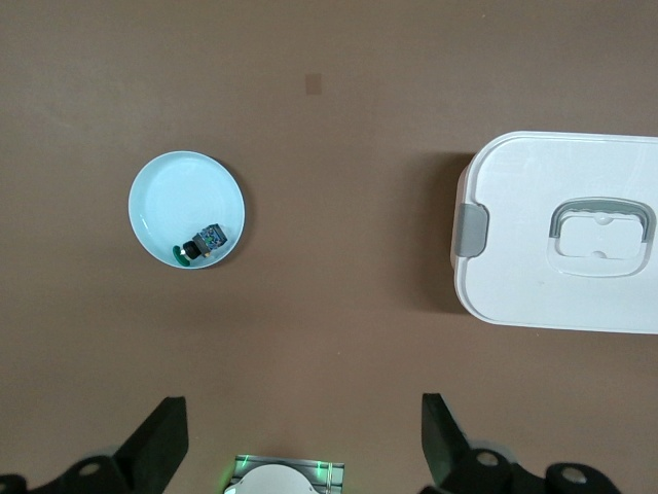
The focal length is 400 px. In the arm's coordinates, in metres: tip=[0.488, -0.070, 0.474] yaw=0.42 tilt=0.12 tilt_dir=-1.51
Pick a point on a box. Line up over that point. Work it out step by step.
Box: at (560, 232)
Going straight down, the gripper lands at: (338, 230)
Offset right in the image ≈ 0.270 m
Offset up in the image ≈ 0.016 m
Image right, in the arm's axes = (cos(yaw), sin(yaw)) = (cos(0.42), sin(0.42)) = (0.913, 0.408)
Image up, in the arm's axes = (-sin(yaw), cos(yaw)) = (-0.408, 0.913)
Move = offset right × image right + offset up × image up = 0.270 × (0.913, 0.408) + 0.016 × (-0.408, 0.913) = (0.240, 0.125) m
Target = tip + move = (0.488, -0.070) + (0.240, 0.125) = (0.728, 0.055) m
Length of the move = √(0.240² + 0.125²) = 0.271 m
Lined up already (within 0.02 m)? 0.271 ≥ 0.02, so no
